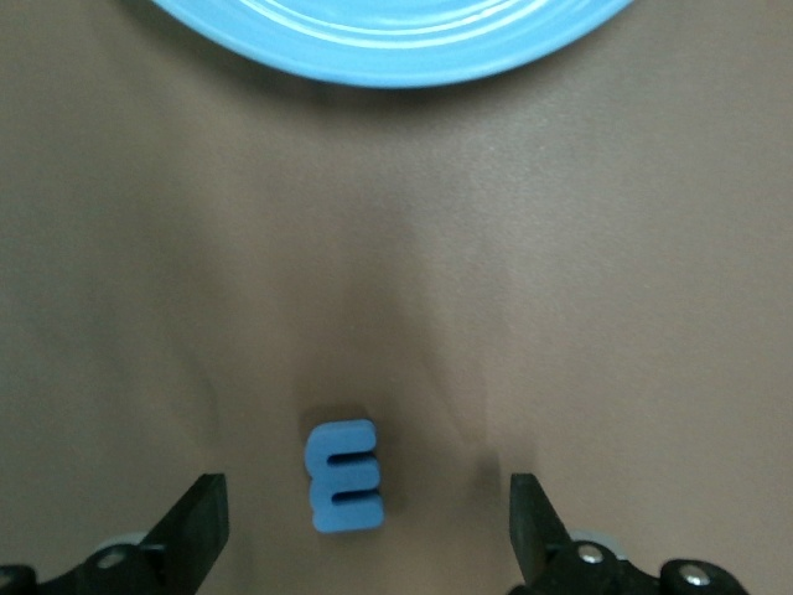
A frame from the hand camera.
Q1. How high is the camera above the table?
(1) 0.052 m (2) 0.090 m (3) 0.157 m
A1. (3)

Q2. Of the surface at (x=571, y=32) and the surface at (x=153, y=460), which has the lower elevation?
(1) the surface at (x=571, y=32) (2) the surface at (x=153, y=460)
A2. (2)

